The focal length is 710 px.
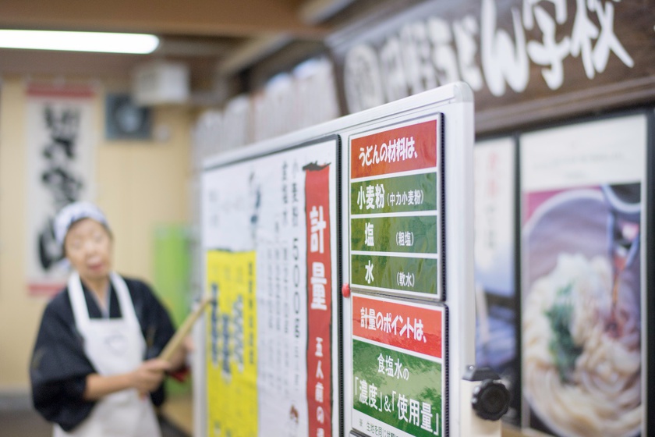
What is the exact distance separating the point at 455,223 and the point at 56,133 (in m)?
6.60

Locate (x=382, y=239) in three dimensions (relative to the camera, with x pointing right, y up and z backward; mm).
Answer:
(141, -55, -1831)

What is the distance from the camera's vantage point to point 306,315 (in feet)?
7.24

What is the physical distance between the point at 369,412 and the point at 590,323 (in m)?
1.40

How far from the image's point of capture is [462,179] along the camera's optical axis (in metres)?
1.57

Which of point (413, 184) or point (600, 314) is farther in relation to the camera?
point (600, 314)

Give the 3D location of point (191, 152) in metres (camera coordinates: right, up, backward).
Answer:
(-1.47, 0.71, -7.73)

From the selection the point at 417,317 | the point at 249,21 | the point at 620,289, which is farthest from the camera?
the point at 249,21

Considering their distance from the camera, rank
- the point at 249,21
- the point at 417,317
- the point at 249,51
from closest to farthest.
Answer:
the point at 417,317
the point at 249,21
the point at 249,51

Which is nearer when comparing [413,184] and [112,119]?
[413,184]

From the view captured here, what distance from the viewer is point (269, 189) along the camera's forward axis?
2477 mm

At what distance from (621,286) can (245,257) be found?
1.46 m

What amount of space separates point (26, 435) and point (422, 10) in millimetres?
4945

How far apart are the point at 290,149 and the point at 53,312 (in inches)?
49.2

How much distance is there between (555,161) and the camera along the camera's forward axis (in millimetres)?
3104

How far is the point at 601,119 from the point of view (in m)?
2.83

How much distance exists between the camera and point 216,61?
24.2ft

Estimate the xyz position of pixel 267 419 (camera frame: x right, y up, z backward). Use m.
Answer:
(-0.21, -0.71, -2.51)

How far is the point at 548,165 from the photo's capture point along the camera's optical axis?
124 inches

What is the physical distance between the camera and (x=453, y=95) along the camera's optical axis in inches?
62.2

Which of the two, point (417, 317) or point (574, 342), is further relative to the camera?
point (574, 342)

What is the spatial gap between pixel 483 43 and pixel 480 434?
203 cm

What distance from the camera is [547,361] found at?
3145 millimetres
